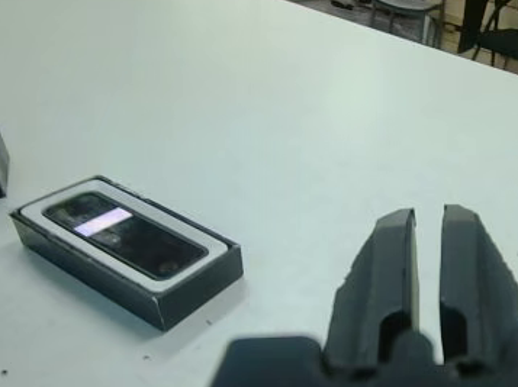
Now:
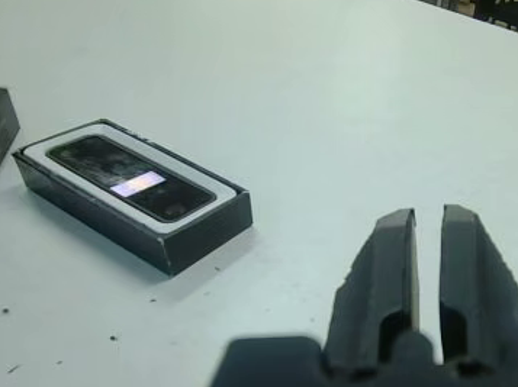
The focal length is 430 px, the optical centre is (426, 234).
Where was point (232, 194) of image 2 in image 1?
[224, 249]
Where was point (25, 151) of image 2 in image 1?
[22, 211]
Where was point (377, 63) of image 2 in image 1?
[364, 103]
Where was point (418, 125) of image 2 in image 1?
[403, 167]
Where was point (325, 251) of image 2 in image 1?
[313, 300]
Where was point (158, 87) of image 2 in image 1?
[151, 136]
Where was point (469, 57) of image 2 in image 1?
[452, 94]
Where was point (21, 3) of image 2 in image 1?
[14, 50]
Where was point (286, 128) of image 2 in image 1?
[275, 174]
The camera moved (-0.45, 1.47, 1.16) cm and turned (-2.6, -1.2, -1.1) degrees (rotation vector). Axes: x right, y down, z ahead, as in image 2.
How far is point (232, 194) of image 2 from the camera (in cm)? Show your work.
Match in image 1: (224, 249)
Lens distortion: small
Corrected for the turn = (224, 249) rotated by (2.6, 1.2, 1.1) degrees = (235, 226)
Disparity in y = 226 - 194 = 32 px
Pixels from centre = 226 - 234 = -8 px
Depth = (focal length × move down - pixels from centre × move ahead) / disparity = (430 × 1.47 - (-8) × 1.16) / 32 = (632.1 - (-9.28)) / 32 = 641.38 / 32 = 20.0 cm
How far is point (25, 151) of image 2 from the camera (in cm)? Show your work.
Match in image 1: (22, 211)
Lens distortion: too large to triangulate
Depth by eye ≈ 20.5 cm
